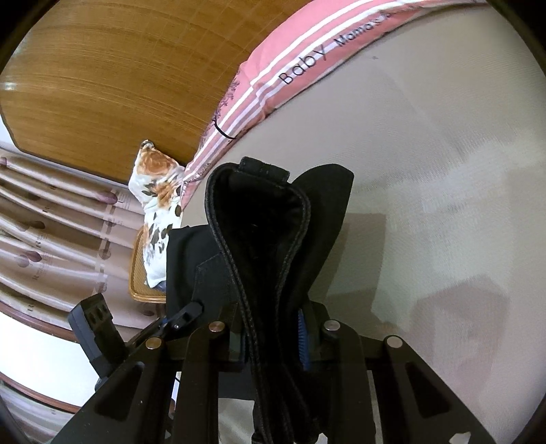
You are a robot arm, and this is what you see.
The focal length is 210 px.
Operator: 200 cm: is the rattan chair at [140, 273] farther than that from the camera?
Robot: no
Operator: In this image, which is closer: the surface at [118, 349] or the surface at [284, 91]?
Robot: the surface at [118, 349]
Operator: What distance is the surface at [157, 298] from the camera at in centimetres? Round it.
Robot: 90 cm
